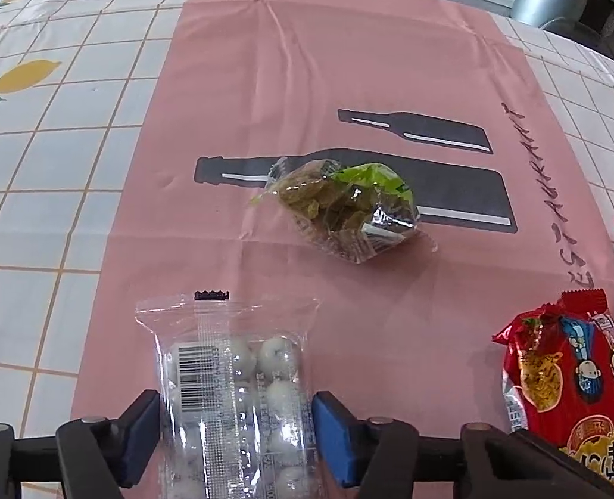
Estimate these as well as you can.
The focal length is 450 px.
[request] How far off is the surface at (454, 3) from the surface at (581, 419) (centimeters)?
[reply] Around 41.1 cm.
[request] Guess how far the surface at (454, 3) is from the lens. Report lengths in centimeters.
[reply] Around 39.8 cm.
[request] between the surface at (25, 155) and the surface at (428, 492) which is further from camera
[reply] The surface at (25, 155).
